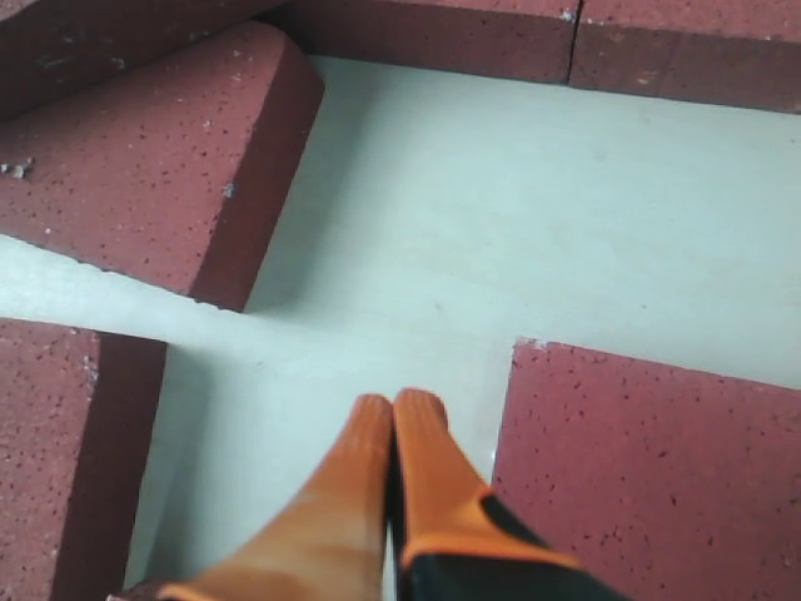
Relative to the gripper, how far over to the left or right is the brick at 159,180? Close to 9.6 centimetres to the left.
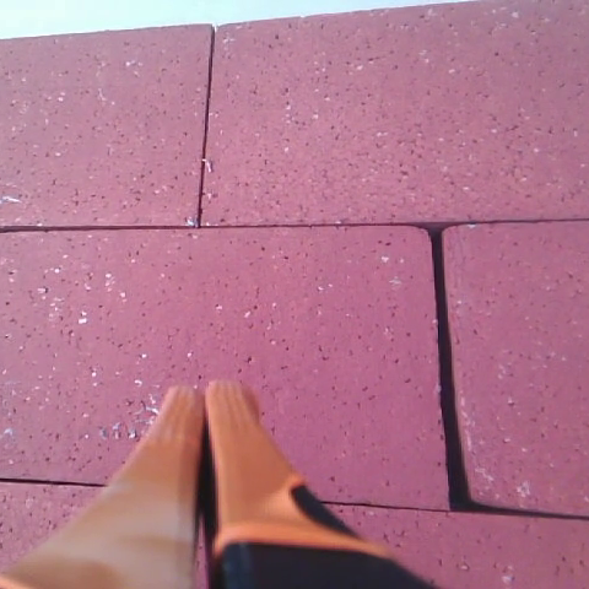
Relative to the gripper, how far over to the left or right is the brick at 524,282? Close to 13.3 centimetres to the right.
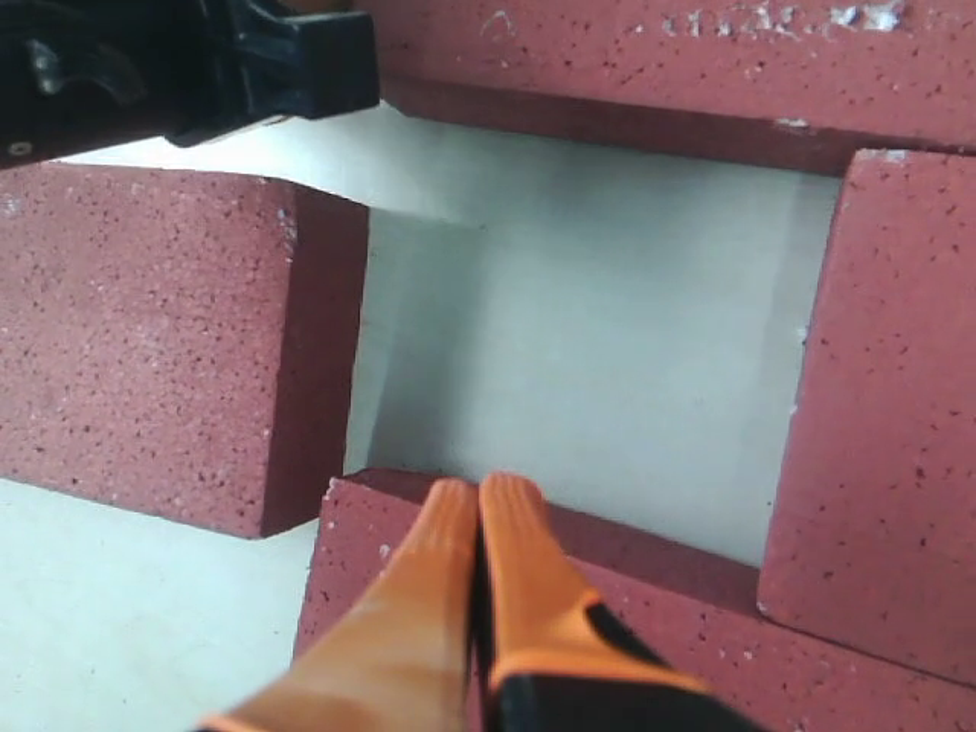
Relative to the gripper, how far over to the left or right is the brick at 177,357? Close to 10.2 centimetres to the left.
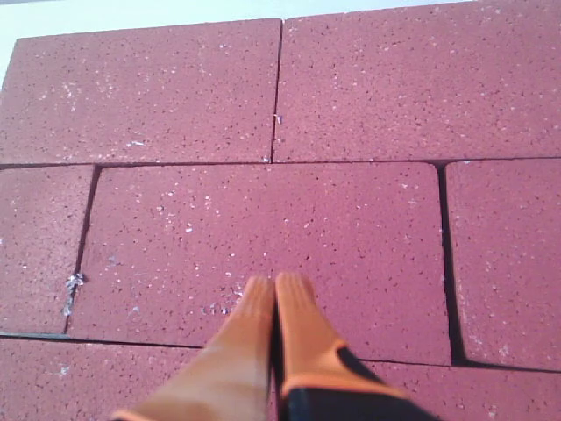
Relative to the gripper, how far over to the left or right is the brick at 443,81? Close to 11.1 centimetres to the right.
